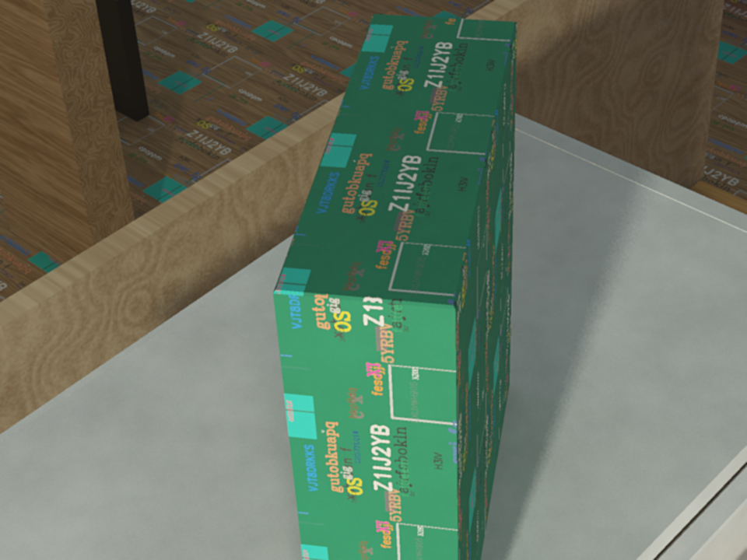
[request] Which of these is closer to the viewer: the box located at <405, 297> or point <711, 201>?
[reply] The box located at <405, 297>.
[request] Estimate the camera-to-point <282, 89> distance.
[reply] 307.8 cm.
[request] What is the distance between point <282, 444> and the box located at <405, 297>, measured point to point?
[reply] 24.0 cm.
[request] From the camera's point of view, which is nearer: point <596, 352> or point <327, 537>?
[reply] Point <327, 537>.
